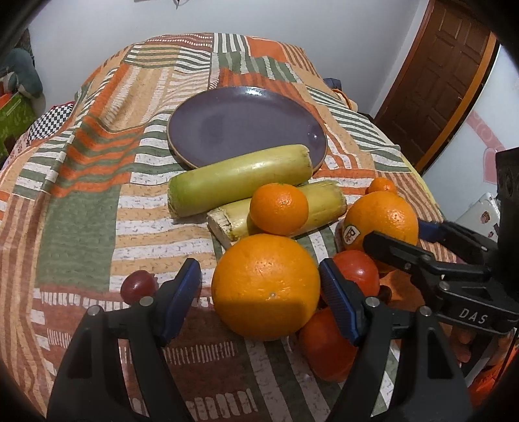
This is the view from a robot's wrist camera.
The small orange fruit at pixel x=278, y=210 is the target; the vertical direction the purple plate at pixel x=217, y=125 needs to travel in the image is down.
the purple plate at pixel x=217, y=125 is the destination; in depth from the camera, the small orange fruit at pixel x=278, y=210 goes farther
